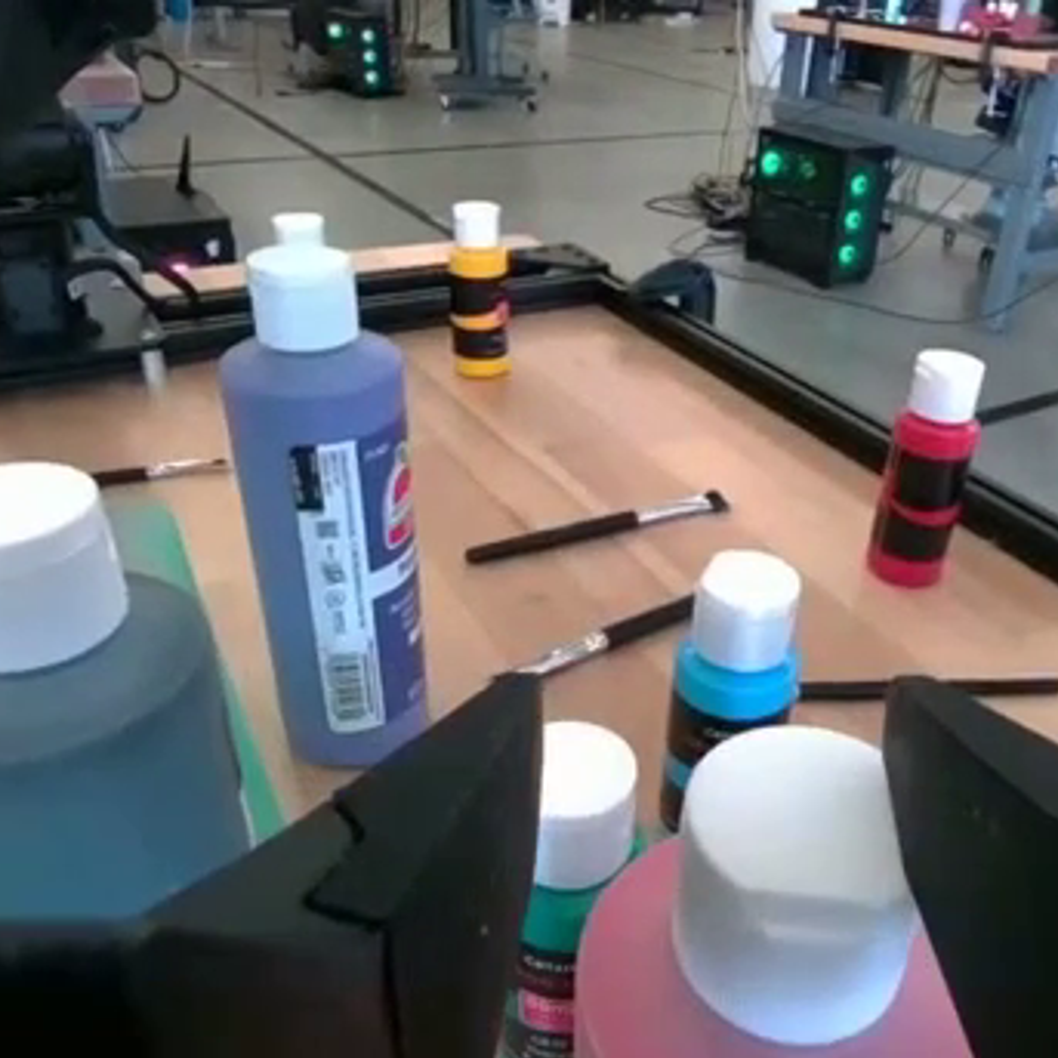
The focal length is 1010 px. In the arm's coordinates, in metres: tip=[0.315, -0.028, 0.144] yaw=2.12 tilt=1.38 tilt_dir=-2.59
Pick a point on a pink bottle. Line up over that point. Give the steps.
Pink bottle: at (763, 1000)
Where the gripper would land: (722, 763)
Error right in the image ≈ 0.004 m
Error up in the image ≈ -0.018 m
Image right, in the arm's axes = (cos(yaw), sin(yaw)) = (cos(2.12), sin(2.12)) = (-0.522, 0.853)
Image up, in the arm's axes = (-sin(yaw), cos(yaw)) = (-0.853, -0.522)
Move = error right · image right + error up · image up = 0.004 · (-0.522, 0.853) + (-0.018) · (-0.853, -0.522) = (0.013, 0.013) m
Goal = tip + move = (0.315, -0.028) + (0.013, 0.013) = (0.328, -0.015) m
Length of the move = √(0.013² + 0.013²) = 0.018 m
Already lined up (within 0.02 m)? 0.018 < 0.02, so yes
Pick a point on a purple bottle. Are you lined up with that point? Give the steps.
Purple bottle: at (316, 414)
Where the gripper would land: (722, 763)
Error right in the image ≈ -0.093 m
Error up in the image ≈ 0.157 m
Image right, in the arm's axes = (cos(yaw), sin(yaw)) = (cos(2.12), sin(2.12)) = (-0.522, 0.853)
Image up, in the arm's axes = (-sin(yaw), cos(yaw)) = (-0.853, -0.522)
Move = error right · image right + error up · image up = -0.093 · (-0.522, 0.853) + 0.157 · (-0.853, -0.522) = (-0.085, -0.161) m
Goal = tip + move = (0.315, -0.028) + (-0.085, -0.161) = (0.230, -0.189) m
Length of the move = √((-0.085)² + (-0.161)²) = 0.182 m
Lined up (within 0.02 m)? 0.182 ≥ 0.02, so no
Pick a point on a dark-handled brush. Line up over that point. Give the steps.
Dark-handled brush: at (606, 525)
Where the gripper would land: (722, 763)
Error right in the image ≈ -0.020 m
Error up in the image ≈ 0.316 m
Image right, in the arm's axes = (cos(yaw), sin(yaw)) = (cos(2.12), sin(2.12)) = (-0.522, 0.853)
Image up, in the arm's axes = (-sin(yaw), cos(yaw)) = (-0.853, -0.522)
Move = error right · image right + error up · image up = -0.020 · (-0.522, 0.853) + 0.316 · (-0.853, -0.522) = (-0.259, -0.182) m
Goal = tip + move = (0.315, -0.028) + (-0.259, -0.182) = (0.056, -0.210) m
Length of the move = √((-0.259)² + (-0.182)²) = 0.317 m
Already lined up (within 0.02 m)? 0.317 ≥ 0.02, so no
